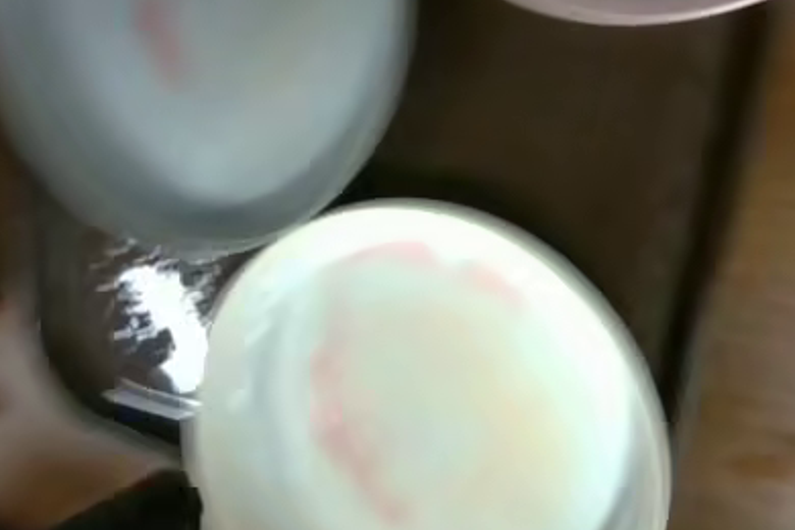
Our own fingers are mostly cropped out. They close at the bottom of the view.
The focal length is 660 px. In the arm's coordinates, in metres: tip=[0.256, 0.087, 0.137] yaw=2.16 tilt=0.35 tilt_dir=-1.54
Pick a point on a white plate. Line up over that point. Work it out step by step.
White plate: at (435, 408)
Going straight down, the gripper lands at: (626, 269)
Error right in the picture ≈ -0.071 m
Error up in the picture ≈ -0.062 m
Picture right, in the arm's axes = (cos(yaw), sin(yaw)) = (cos(2.16), sin(2.16)) = (-0.556, 0.831)
Picture up, in the arm's axes = (-sin(yaw), cos(yaw)) = (-0.831, -0.556)
Move = error right * picture right + error up * picture up = -0.071 * (-0.556, 0.831) + (-0.062) * (-0.831, -0.556) = (0.091, -0.025) m
New position = tip + move = (0.256, 0.087) + (0.091, -0.025) = (0.347, 0.062) m
Length of the move = sqrt(0.091^2 + (-0.025)^2) = 0.094 m
Lined up before moving (within 0.02 m)? 0.094 >= 0.02, so no
